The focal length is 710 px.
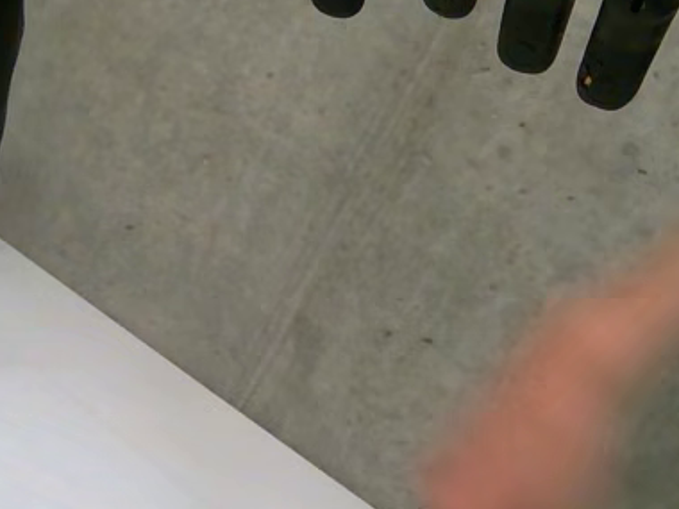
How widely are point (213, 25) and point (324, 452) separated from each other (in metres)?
0.456

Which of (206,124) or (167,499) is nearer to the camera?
(167,499)

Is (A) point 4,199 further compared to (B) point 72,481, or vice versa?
(A) point 4,199

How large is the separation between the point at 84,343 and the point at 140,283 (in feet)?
0.354

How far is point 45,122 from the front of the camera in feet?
2.669

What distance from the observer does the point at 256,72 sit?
2.376 feet

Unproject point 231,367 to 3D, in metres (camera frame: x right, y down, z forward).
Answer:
(-0.113, 0.118, 0.732)

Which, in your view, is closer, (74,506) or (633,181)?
(74,506)

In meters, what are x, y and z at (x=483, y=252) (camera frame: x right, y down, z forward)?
(0.131, -0.001, 0.649)

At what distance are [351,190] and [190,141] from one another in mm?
189

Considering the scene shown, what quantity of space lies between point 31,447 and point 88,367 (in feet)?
0.533

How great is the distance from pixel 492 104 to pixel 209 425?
1.303 ft

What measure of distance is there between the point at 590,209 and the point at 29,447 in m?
0.488

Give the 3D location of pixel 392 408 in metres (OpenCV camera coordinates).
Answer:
(0.050, 0.147, 0.676)

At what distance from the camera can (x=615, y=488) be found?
0.611 metres

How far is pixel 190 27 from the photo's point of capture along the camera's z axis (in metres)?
0.750

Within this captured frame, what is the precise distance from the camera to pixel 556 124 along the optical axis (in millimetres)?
629

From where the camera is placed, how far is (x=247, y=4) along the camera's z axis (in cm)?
72.7

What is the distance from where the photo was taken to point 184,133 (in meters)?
0.751

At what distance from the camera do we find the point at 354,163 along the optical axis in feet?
2.264

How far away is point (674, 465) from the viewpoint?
0.596 meters

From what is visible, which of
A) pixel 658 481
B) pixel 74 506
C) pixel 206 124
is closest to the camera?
pixel 74 506

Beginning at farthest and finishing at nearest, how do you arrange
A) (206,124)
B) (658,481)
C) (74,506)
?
(206,124) → (658,481) → (74,506)
